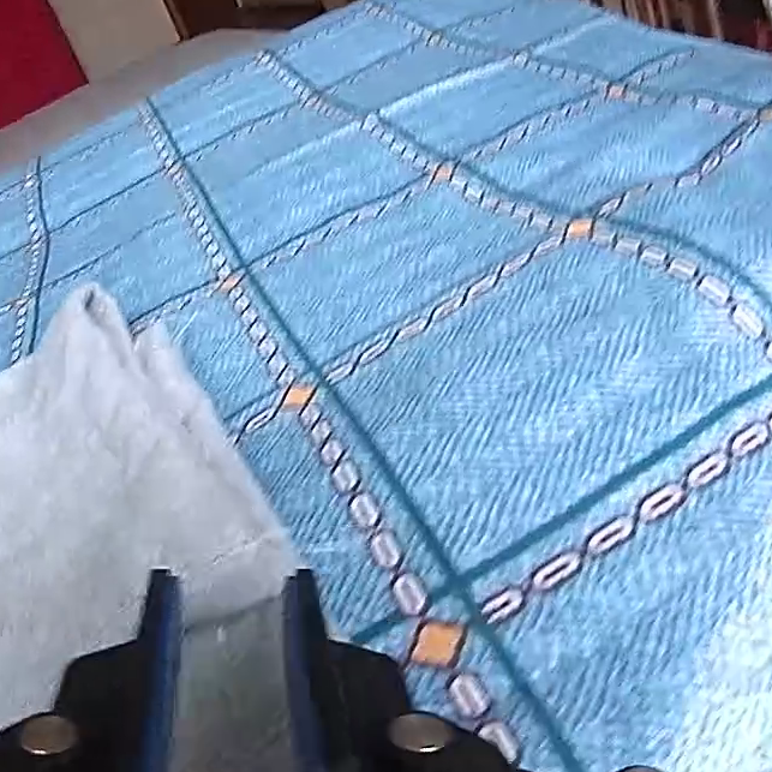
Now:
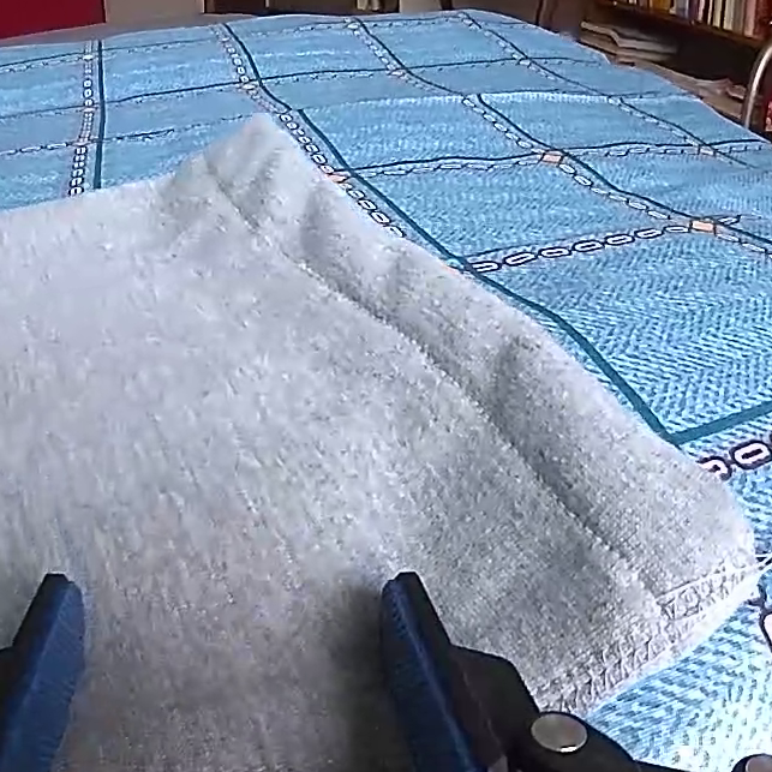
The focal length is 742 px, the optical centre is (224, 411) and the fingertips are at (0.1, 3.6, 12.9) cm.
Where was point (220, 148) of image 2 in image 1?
[60, 331]
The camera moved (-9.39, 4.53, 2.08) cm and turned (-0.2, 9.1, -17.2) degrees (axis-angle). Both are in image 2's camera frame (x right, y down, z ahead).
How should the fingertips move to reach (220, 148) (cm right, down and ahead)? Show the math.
In image 1: (60, 331)
Lens distortion: small
With the camera's turn undone = (60, 331) rotated by (0.2, -9.1, 17.2) degrees = (-34, 259)
Shift in x = -34 − 220 = -254 px
Pixels from centre = -34 − 224 = -258 px
Depth = (focal length × move right − pixels from centre × move ahead) / shift = (742 × (-9.39) − (-258) × 2.08) / (-254) = (-6967.38 − (-536.64)) / (-254) = -6430.74 / (-254) = 25.3 cm
Right of the camera ≈ -0.1 cm
Down from the camera ≈ -9.4 cm
Offset = (right, down, depth) − fingertips = (-0.1, -9.4, 25.3) − (0.1, 3.6, 12.9) = (-0.2, -13.0, 12.4) cm
Between the fingers? no
